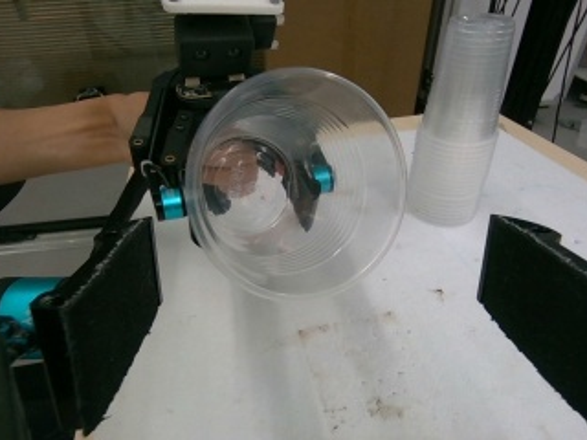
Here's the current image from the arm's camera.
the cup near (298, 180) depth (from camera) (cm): 20.9
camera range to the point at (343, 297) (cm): 32.2
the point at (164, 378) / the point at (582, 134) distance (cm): 247.6
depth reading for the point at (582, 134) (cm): 210.0
